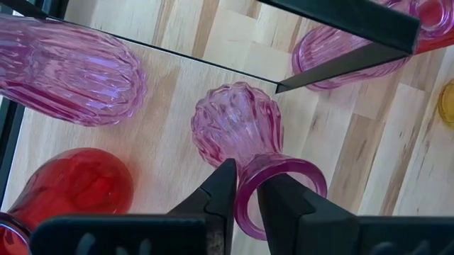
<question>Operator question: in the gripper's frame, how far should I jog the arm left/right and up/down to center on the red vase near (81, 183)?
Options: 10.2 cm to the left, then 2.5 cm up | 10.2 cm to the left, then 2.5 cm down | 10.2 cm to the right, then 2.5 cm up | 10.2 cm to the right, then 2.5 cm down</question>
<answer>10.2 cm to the left, then 2.5 cm down</answer>
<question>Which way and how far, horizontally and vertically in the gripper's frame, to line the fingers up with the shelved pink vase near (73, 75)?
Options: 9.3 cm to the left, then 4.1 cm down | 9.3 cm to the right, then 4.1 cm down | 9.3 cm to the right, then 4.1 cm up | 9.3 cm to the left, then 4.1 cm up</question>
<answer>9.3 cm to the left, then 4.1 cm up</answer>
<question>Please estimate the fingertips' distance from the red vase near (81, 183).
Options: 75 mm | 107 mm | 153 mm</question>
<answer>107 mm</answer>
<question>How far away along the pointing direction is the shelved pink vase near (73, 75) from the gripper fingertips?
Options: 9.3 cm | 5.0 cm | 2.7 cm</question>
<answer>2.7 cm</answer>
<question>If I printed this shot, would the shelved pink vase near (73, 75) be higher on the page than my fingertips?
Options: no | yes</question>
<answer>yes</answer>
